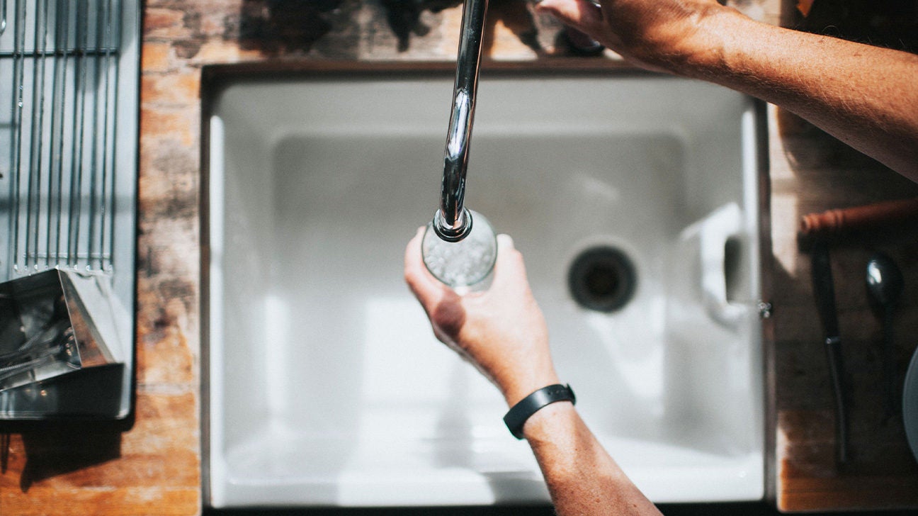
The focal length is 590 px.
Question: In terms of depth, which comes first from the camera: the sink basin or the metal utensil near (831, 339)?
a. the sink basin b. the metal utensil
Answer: b

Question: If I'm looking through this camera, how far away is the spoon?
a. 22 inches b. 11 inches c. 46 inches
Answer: a

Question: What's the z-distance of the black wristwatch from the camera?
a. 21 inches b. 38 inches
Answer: a

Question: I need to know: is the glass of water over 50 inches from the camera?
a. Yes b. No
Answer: b

